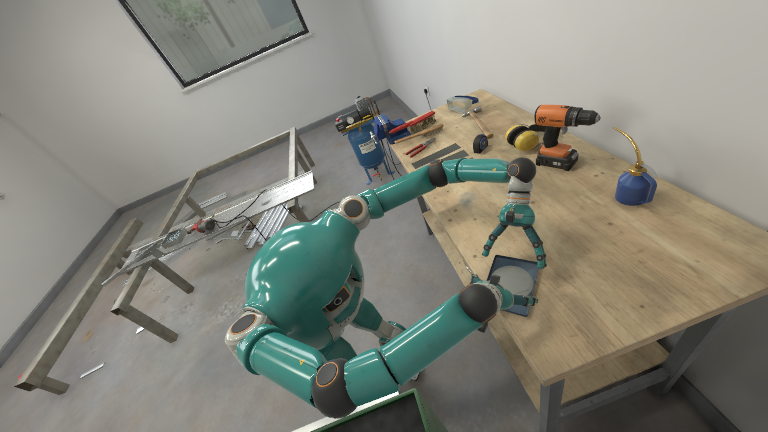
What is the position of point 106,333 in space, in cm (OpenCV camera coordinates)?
(-256.4, 108.6, 273.4)

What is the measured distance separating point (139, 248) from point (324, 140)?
8.519ft

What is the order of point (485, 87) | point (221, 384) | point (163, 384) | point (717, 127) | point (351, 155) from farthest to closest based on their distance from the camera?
point (351, 155), point (163, 384), point (221, 384), point (485, 87), point (717, 127)

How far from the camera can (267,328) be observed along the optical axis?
684 millimetres

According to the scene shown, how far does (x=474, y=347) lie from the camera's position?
5.237 feet

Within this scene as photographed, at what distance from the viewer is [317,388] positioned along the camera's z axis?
50.4 centimetres

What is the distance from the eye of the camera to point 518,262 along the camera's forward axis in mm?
859

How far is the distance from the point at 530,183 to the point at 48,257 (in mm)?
5412

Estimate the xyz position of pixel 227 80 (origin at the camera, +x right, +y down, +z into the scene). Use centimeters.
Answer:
(-221.9, -192.1, 419.5)

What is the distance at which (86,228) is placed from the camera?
4.26 m

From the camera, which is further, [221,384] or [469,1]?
[221,384]

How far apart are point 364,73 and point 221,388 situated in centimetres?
431.1

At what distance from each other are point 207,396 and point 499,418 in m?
1.78

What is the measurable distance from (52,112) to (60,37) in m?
1.01

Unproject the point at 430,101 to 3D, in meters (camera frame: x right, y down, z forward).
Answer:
(0.459, -1.130, 2.919)

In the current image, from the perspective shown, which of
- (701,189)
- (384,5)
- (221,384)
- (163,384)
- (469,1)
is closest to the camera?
(701,189)

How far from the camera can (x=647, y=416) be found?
119.1cm

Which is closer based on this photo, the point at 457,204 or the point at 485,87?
the point at 457,204

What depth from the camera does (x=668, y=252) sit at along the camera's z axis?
74.3 cm

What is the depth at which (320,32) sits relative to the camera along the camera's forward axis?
13.530 ft

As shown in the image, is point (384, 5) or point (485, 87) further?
point (384, 5)

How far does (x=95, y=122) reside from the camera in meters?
4.12

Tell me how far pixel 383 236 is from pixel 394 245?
0.16m
